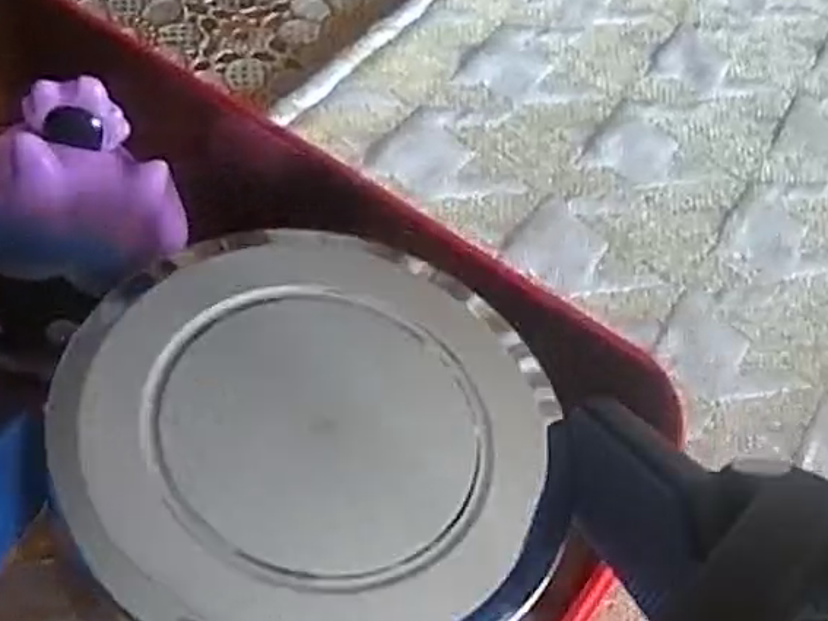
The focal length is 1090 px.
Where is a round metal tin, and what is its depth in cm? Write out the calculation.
Position in the image: (289, 431)
Endpoints: (52, 491), (547, 441)
Size in the image = √((547 − 52)² + (491 − 441)²) = 498 px
True size ≈ 6.3 cm
Distance from the camera = focal length × true size ÷ size in the image = 1090 × 6.3 ÷ 498 = 13.8 cm
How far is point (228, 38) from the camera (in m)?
0.321
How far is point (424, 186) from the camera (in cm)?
27.9
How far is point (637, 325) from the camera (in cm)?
25.3
